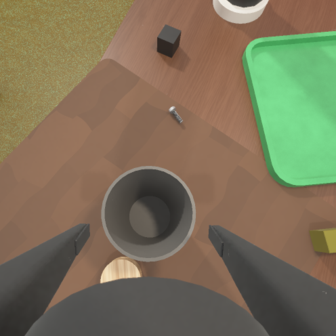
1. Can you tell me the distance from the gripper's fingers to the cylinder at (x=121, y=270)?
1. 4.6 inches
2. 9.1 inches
1
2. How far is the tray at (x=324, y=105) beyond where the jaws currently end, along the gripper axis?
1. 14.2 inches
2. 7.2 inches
2
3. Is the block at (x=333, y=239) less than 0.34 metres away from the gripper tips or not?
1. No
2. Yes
2
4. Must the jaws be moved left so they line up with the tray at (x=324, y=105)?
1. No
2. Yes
1
